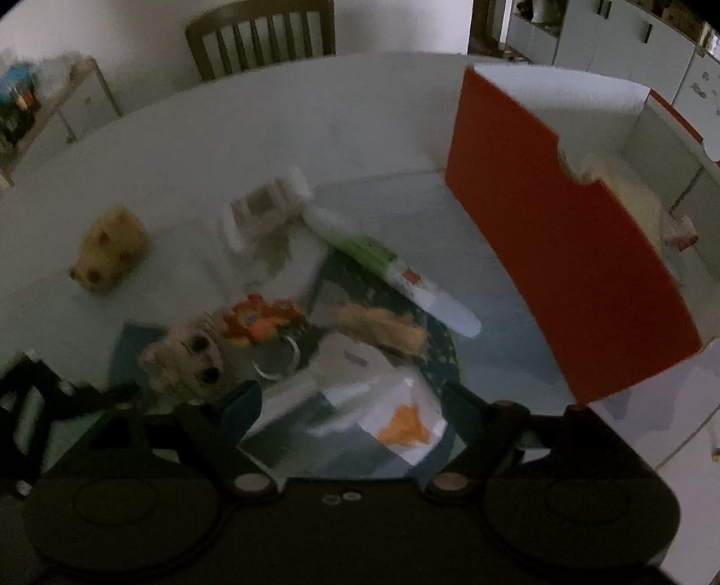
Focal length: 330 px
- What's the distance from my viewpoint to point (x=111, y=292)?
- around 8.9 inches
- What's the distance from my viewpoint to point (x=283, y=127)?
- around 11.9 inches
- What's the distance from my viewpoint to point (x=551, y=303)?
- around 7.1 inches
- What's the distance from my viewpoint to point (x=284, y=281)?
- around 8.7 inches
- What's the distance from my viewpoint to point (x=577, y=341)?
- around 6.4 inches
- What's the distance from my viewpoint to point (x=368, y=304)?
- around 8.3 inches
